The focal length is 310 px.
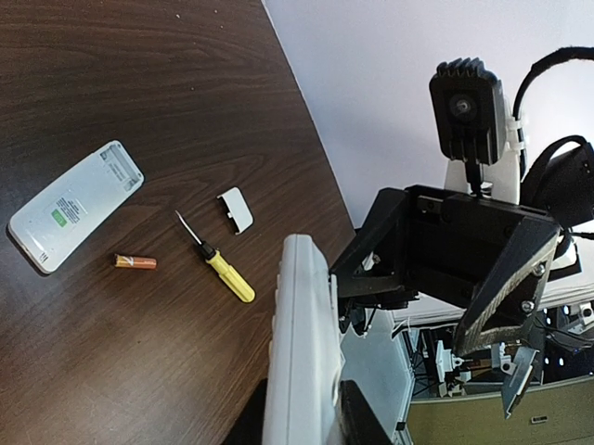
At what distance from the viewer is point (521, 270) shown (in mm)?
111

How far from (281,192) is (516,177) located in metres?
0.40

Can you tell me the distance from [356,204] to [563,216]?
603 millimetres

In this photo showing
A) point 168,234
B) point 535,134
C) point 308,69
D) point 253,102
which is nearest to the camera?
point 168,234

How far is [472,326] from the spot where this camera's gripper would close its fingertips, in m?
0.06

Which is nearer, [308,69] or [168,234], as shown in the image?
[168,234]

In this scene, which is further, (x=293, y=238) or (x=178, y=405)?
(x=178, y=405)

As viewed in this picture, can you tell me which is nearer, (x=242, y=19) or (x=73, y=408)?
(x=73, y=408)

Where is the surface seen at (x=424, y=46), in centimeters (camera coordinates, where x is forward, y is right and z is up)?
(57.2, 26.2, 40.8)

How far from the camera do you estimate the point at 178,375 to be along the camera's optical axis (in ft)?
0.90

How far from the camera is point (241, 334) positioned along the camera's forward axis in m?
0.37

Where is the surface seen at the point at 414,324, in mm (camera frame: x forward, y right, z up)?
(840, 314, -269)

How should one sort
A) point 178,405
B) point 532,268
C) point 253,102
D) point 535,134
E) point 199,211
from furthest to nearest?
point 535,134
point 253,102
point 199,211
point 178,405
point 532,268

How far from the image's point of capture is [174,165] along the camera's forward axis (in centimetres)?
33.1

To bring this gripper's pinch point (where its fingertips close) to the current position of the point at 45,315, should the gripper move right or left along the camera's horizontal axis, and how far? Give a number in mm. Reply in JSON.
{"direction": "left", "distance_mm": 205}

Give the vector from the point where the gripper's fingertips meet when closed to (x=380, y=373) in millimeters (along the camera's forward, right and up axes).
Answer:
(615, 184, -298)

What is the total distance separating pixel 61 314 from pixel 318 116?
2.217ft

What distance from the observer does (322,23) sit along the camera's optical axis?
636mm

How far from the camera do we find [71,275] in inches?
8.20

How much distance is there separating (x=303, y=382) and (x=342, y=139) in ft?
2.32

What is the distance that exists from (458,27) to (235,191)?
1.947ft

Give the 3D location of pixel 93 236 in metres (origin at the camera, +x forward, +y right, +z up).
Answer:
(0.234, -0.189, -0.004)

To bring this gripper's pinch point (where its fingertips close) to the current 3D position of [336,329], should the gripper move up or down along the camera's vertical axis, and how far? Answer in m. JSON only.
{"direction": "up", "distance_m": 0.017}

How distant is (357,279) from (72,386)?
0.24m

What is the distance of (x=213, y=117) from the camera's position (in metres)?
0.40

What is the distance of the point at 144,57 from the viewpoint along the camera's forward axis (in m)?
0.31

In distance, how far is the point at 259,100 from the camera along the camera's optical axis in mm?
515
